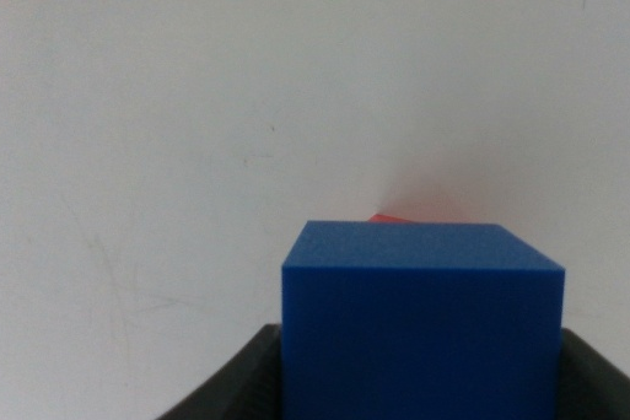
What's the distance from the claw tips to the blue cube, in mm?
Answer: 18
